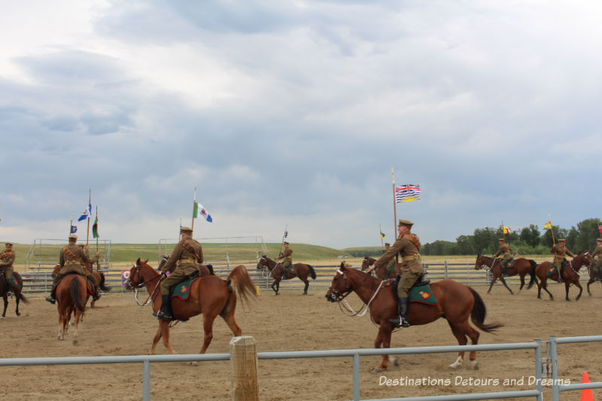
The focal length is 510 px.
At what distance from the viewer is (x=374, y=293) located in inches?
381

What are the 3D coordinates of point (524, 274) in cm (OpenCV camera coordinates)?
(1036, 342, 2373)

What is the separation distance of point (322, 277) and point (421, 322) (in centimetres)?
3305

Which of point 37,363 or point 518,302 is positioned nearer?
point 37,363

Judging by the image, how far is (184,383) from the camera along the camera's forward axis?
7906mm

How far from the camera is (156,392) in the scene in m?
7.38

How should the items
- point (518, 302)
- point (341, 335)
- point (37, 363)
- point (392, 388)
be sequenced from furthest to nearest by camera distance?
1. point (518, 302)
2. point (341, 335)
3. point (392, 388)
4. point (37, 363)

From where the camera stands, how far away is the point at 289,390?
24.5ft

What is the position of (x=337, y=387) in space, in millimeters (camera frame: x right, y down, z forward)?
(536, 2753, 7512)

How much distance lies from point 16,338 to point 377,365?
9311 mm

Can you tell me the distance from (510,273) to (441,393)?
18558 millimetres

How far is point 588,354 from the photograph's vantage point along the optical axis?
9656 millimetres

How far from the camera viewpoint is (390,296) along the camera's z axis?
9336 millimetres

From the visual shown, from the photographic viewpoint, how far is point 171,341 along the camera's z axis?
12156mm

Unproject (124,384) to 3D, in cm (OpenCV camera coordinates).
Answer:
(-273, 284, 790)

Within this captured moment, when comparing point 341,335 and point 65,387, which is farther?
point 341,335

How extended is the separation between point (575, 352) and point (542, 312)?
7722mm

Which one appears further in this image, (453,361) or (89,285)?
(89,285)

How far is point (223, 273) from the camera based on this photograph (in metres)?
31.5

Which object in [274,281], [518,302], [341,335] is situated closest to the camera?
[341,335]

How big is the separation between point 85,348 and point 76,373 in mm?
2884

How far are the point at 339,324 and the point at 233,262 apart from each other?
27.1 m

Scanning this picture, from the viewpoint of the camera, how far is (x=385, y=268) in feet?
64.0
